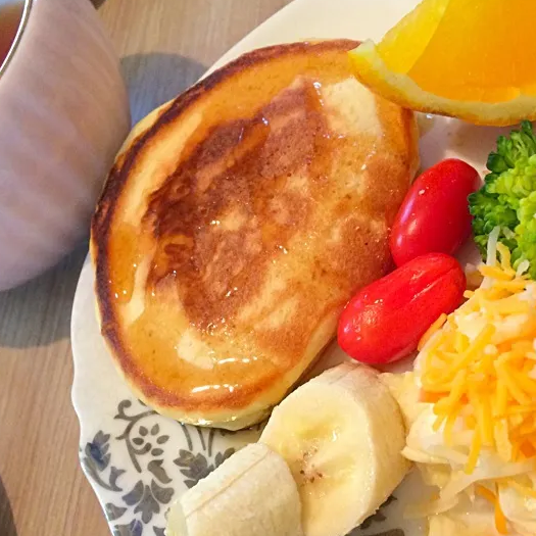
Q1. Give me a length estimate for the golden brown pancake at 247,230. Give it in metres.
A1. 0.090 metres.

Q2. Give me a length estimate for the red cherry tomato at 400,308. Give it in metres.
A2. 0.028 metres.

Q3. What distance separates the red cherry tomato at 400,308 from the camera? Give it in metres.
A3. 0.200 metres.

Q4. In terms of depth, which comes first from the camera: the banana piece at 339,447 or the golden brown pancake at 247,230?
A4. The banana piece.

